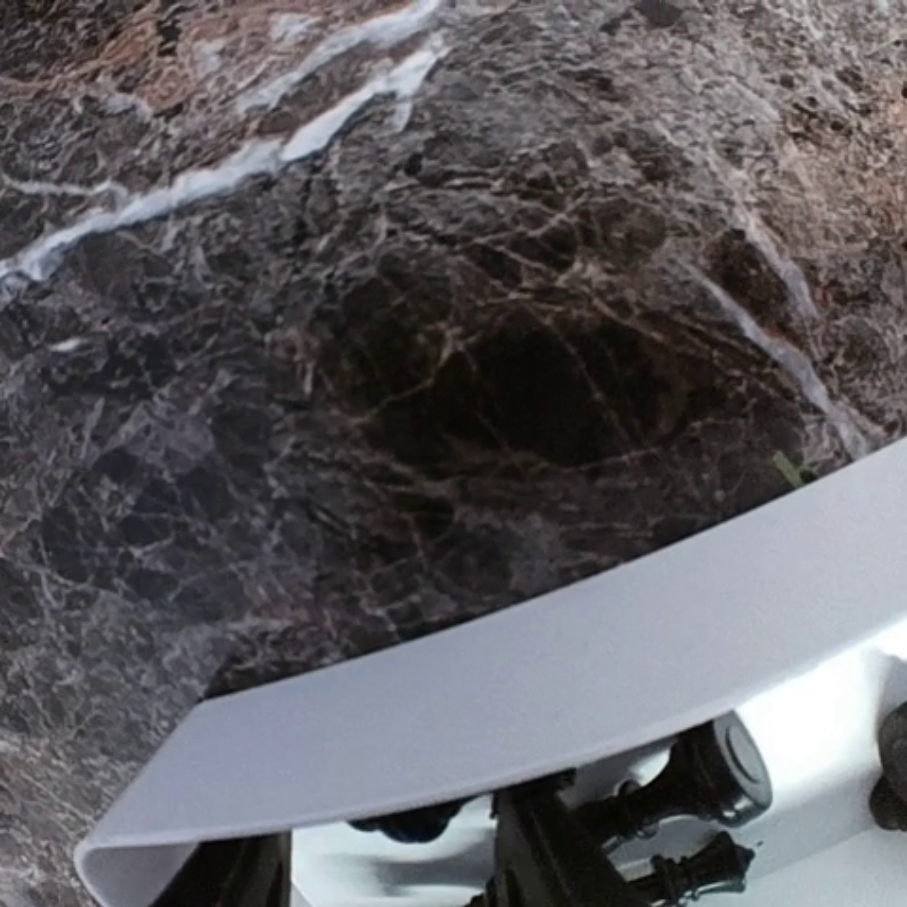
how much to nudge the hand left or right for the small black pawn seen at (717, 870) 0.058m to the right
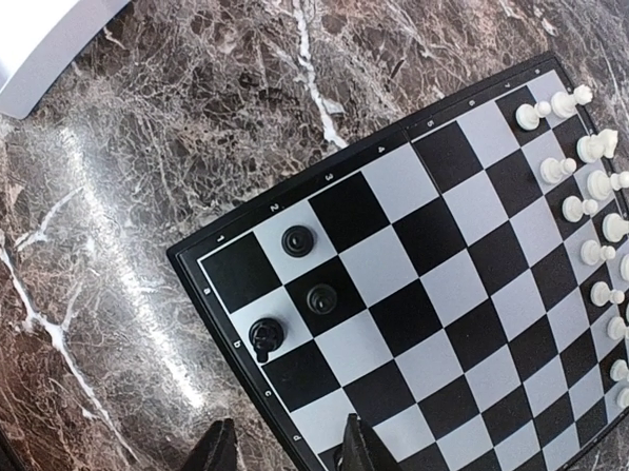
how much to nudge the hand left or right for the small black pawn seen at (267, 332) 0.011m to the left
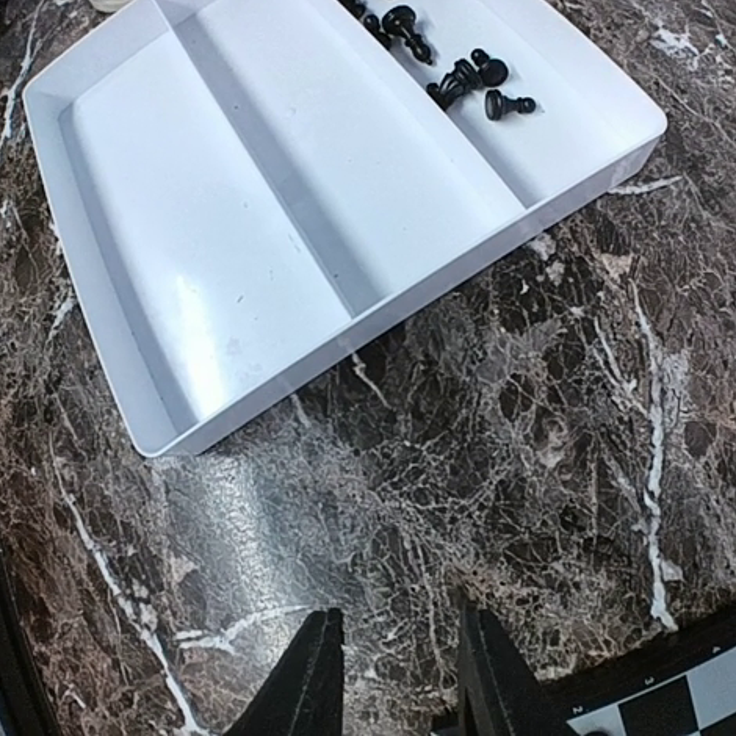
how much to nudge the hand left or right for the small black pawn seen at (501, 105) 0.048m to the right
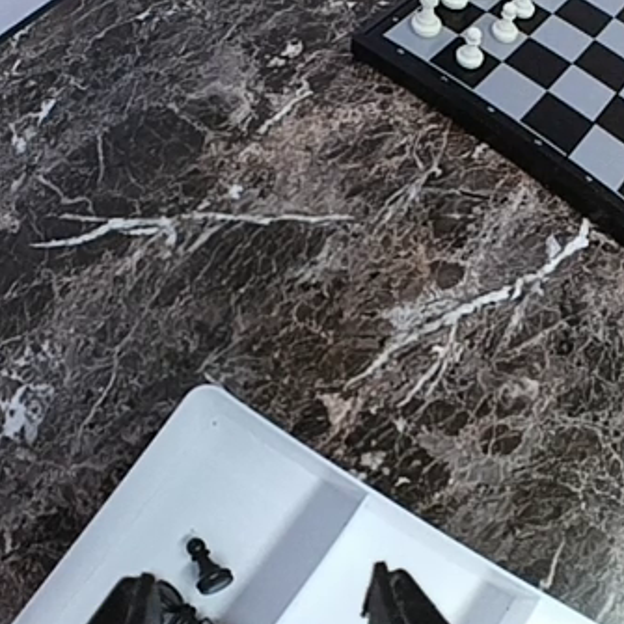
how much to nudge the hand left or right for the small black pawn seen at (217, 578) 0.016m to the left
